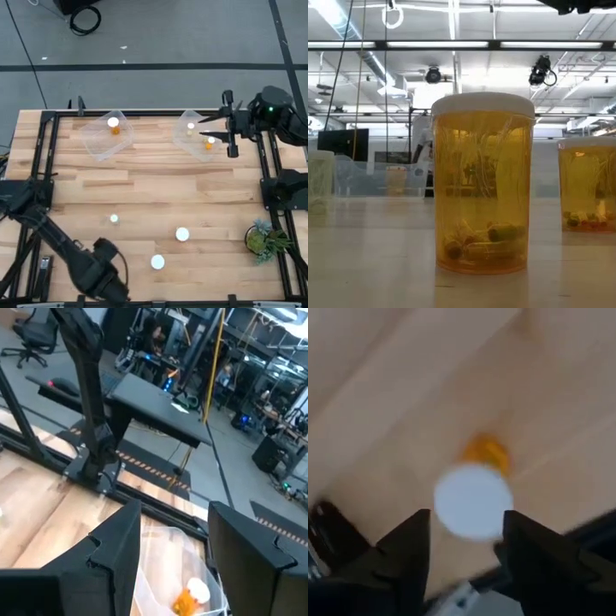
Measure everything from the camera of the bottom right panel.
> Would the gripper still be short of the white cap located at (x=473, y=500) after advancing 0.044 m in the direction it points? Reply YES or NO.
YES
> Left/right offset of the white cap located at (x=473, y=500) with respect to the end effector?
0.008 m to the right
